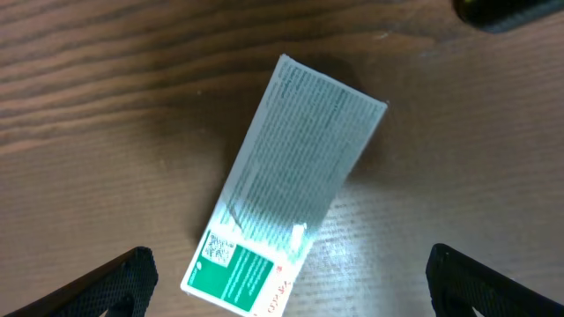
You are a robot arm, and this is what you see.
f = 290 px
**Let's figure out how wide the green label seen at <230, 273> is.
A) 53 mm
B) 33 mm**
B)

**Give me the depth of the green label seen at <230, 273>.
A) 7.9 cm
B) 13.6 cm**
B)

